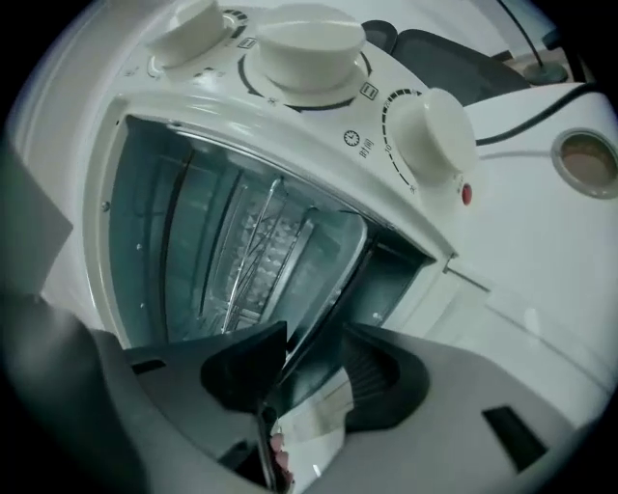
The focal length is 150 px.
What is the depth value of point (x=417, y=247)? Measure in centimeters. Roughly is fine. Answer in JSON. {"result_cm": 8}
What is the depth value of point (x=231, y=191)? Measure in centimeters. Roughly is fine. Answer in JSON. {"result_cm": 22}
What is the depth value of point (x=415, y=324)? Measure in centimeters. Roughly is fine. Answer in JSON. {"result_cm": 8}
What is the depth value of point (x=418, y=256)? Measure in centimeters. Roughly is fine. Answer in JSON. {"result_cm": 9}
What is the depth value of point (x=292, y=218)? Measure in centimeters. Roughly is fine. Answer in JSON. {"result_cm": 30}
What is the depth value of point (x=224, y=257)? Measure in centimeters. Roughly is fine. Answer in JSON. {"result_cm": 30}
